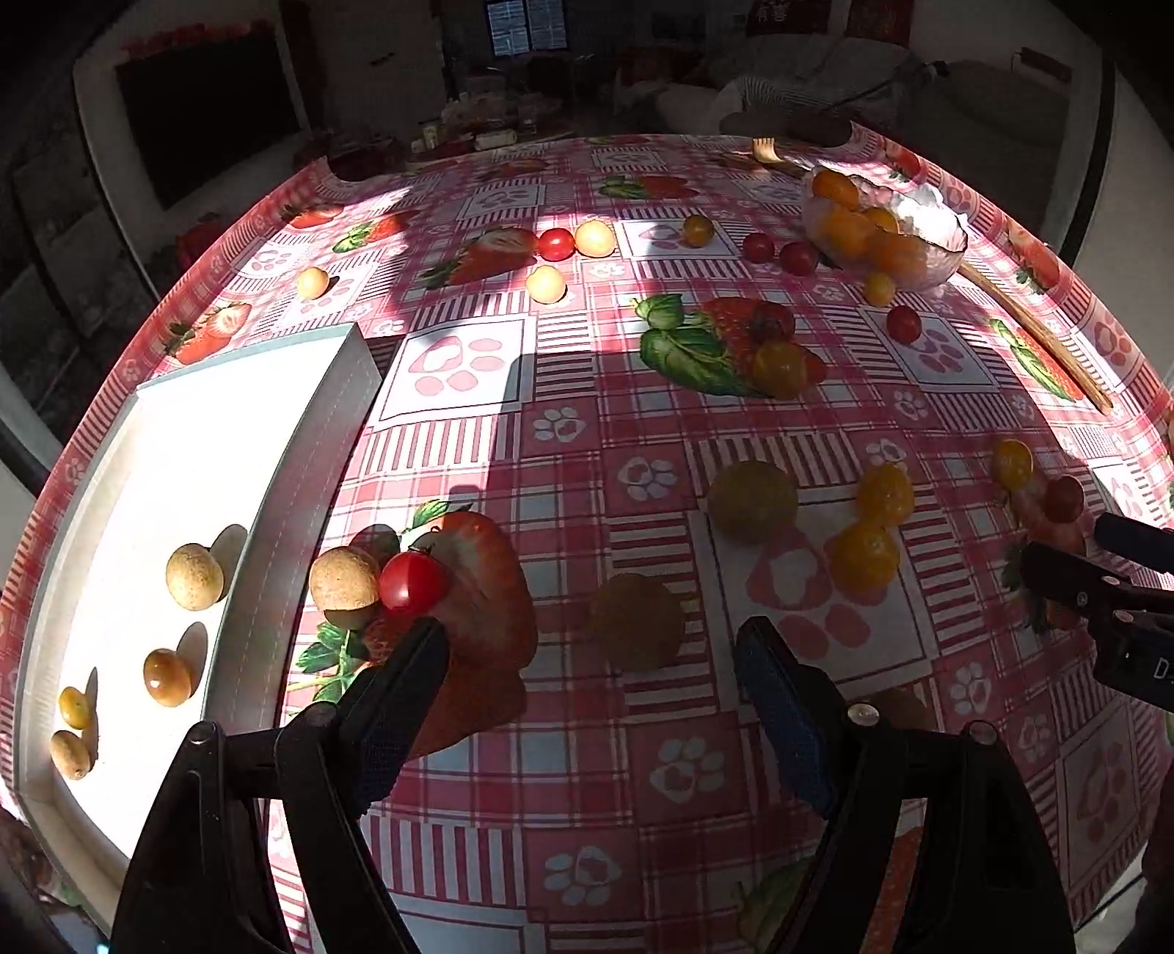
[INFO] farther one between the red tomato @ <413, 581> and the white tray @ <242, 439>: the white tray
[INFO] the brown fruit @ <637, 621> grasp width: 2.4 cm
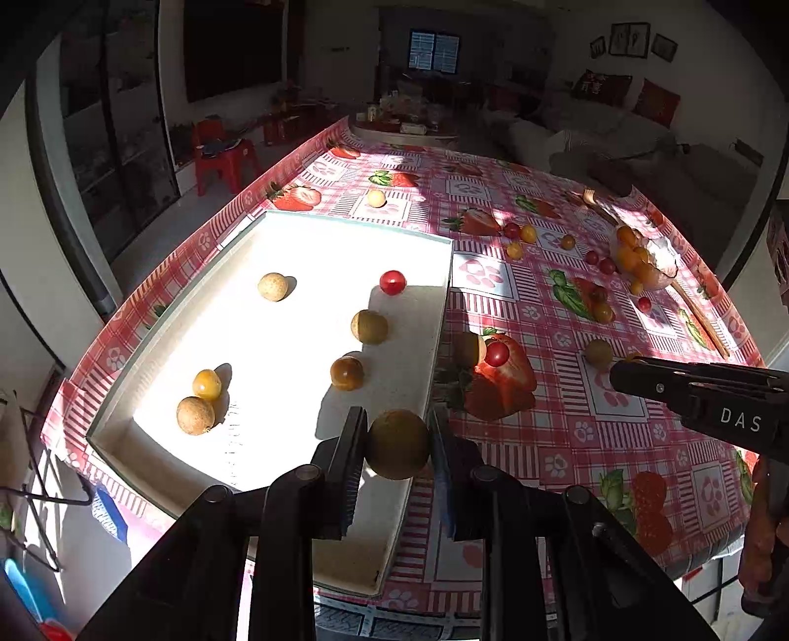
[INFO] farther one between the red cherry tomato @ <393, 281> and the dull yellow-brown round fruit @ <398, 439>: the red cherry tomato
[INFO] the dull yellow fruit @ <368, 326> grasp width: 2.6 cm
